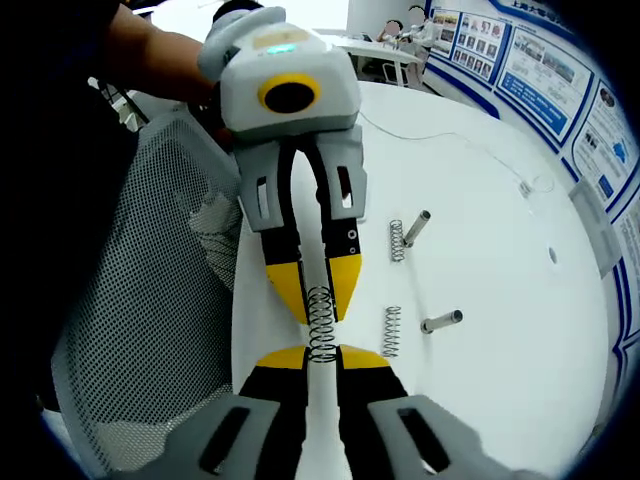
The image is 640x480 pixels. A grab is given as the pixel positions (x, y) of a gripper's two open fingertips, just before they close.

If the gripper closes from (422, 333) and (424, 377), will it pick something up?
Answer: No

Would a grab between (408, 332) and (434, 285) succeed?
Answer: No

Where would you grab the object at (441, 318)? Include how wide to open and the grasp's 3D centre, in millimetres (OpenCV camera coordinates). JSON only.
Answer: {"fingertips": [[431, 302], [449, 342]], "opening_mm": 45, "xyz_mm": [112, 72, 171]}

